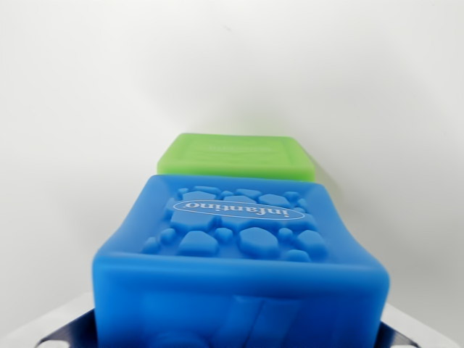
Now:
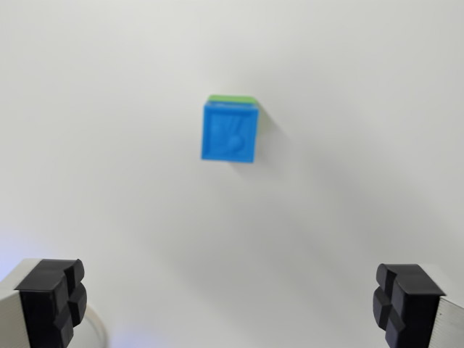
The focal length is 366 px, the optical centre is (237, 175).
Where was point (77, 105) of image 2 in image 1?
out of view
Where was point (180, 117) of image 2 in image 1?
[103, 187]
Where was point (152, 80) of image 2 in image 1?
[22, 93]
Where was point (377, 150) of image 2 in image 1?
out of view
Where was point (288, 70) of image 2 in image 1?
[394, 66]
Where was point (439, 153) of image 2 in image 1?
out of view
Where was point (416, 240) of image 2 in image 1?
out of view
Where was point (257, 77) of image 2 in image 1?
[307, 84]
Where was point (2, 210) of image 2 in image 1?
out of view
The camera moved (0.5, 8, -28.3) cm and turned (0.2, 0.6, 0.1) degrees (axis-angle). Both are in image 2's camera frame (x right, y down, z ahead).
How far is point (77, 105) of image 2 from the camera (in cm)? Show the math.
Match in image 1: out of view, so can't triangulate
Depth by eye ≈ 45.3 cm
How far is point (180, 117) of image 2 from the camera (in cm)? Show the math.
Match in image 1: (103, 187)
Lens distortion: small
Corrected for the turn = (103, 187) rotated by (-0.2, -0.6, -0.1) degrees = (99, 189)
Shift in x = 99 - 180 = -81 px
Pixels from centre = 99 - 237 = -138 px
Depth = (focal length × move right - pixels from centre × move ahead) / shift = (366 × 0.5 - (-138) × (-28.3)) / (-81) = (183 - 3905.4) / (-81) = -3722.4 / (-81) = 46.0 cm
